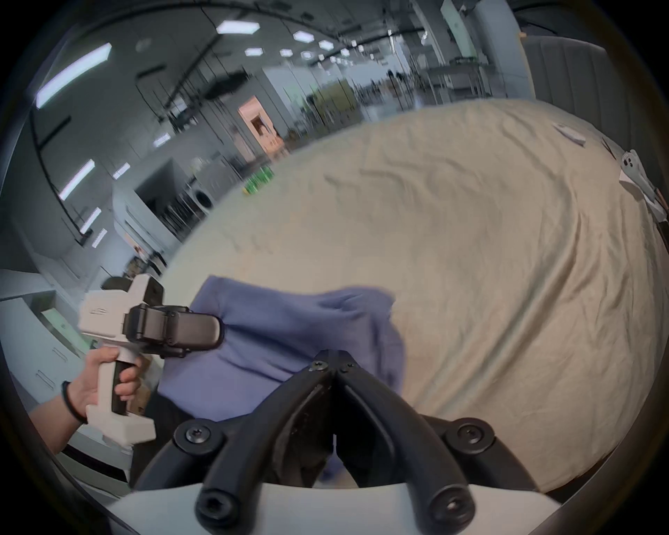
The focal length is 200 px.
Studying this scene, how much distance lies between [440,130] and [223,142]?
8.10 m

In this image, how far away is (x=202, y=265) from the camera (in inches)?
19.40

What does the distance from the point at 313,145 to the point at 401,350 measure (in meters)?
1.01

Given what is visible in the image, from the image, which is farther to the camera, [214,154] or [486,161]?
[214,154]

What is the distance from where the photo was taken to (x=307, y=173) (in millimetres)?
538

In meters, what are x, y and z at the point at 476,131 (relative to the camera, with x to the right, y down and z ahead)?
(0.333, -0.317, 0.310)

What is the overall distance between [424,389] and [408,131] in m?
0.60

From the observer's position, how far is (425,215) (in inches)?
8.84

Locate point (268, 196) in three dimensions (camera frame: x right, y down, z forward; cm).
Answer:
(-20.6, -22.2, 57.4)

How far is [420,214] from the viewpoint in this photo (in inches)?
9.09

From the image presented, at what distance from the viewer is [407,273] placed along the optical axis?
188 mm

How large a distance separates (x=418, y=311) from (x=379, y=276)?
0.192ft

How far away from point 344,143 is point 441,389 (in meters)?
0.73

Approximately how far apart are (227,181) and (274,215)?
263.5 centimetres

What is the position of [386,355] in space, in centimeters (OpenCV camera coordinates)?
(3.9, 6.7, 13.9)

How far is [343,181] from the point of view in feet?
1.27

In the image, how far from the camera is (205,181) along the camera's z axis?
2.10 m

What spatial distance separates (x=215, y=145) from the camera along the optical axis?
18.382ft

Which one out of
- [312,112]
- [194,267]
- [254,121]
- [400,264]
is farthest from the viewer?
[254,121]

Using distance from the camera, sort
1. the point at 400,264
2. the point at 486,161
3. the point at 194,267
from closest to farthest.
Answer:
the point at 400,264 < the point at 486,161 < the point at 194,267

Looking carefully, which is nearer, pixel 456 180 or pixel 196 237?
pixel 456 180

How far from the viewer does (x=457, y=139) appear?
0.32 metres

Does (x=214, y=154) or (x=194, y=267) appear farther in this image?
(x=214, y=154)
